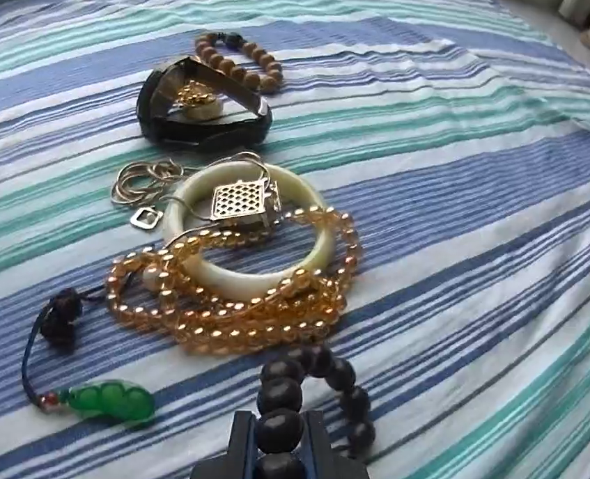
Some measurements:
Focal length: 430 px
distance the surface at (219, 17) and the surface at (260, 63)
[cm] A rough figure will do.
approximately 10 cm

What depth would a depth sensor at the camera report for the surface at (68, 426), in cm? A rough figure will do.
approximately 13 cm

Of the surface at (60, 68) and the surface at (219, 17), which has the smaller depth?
the surface at (60, 68)

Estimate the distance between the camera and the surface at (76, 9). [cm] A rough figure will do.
approximately 34 cm

